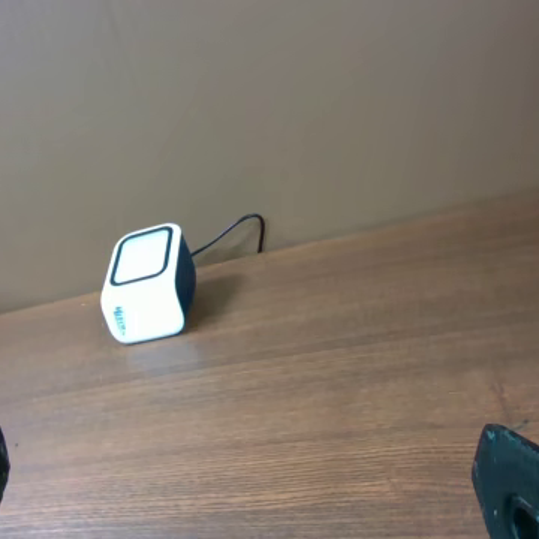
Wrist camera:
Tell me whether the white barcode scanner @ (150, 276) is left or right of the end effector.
left
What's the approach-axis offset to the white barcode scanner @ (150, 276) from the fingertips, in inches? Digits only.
16
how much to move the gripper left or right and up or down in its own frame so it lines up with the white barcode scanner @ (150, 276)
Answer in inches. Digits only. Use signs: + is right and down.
[-4, 6]
